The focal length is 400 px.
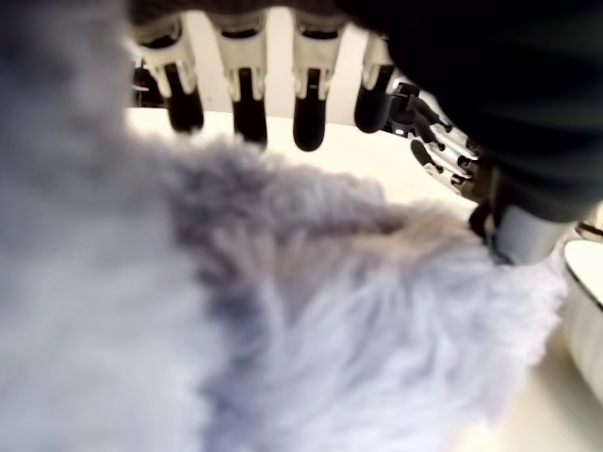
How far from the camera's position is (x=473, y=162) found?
275mm

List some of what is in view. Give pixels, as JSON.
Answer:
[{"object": "fur", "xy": [331, 312]}]
